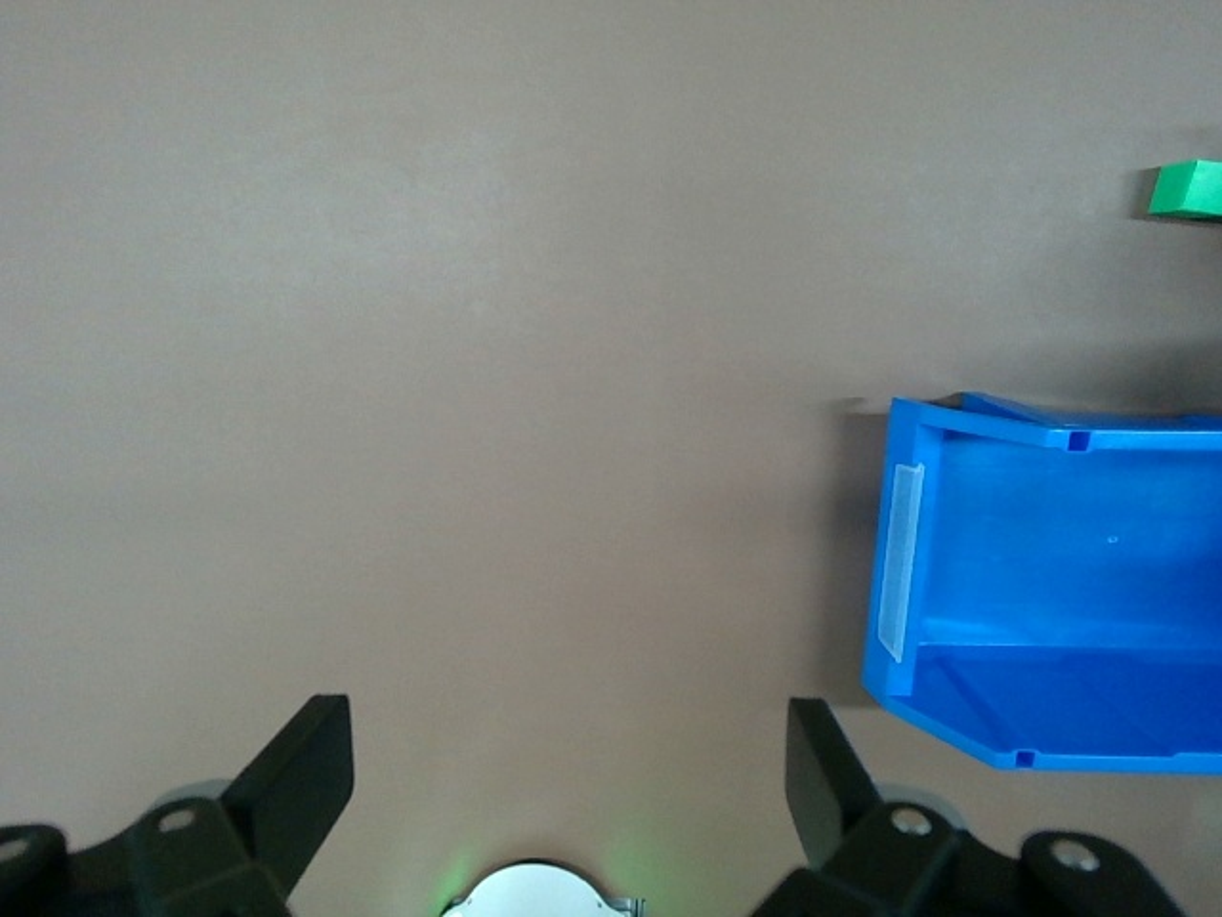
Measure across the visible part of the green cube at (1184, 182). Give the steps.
Physical span ≈ 3.7 cm
Opposite edges: (1184, 163), (1184, 216)
Span in pixels = 216 − 163 = 53 px
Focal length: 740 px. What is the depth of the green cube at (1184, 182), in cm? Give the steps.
Distance from the camera = focal length × physical span / span in pixels = 740 × 3.7 / 53 = 51.7 cm
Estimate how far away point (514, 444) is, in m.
0.613
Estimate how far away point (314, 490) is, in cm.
62.8
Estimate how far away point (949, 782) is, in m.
0.670
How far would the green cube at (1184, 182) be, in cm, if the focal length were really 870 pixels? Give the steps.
Distance from the camera = focal length × physical span / span in pixels = 870 × 3.7 / 53 = 60.7 cm
